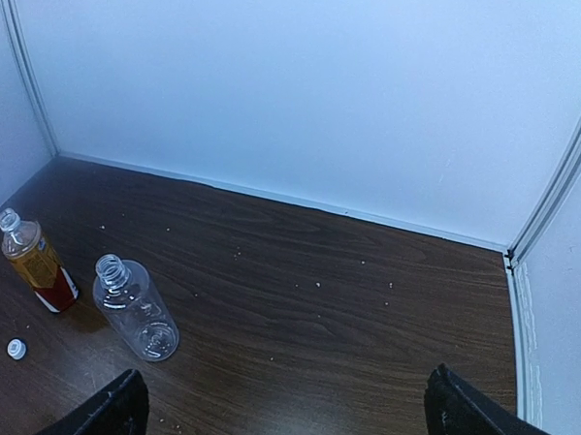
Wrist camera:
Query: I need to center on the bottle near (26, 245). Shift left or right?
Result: left
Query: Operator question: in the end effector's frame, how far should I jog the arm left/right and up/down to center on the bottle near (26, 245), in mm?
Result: 342 millimeters to the left and 84 millimeters down
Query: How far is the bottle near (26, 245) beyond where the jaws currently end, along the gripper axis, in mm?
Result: approx. 239 millimeters
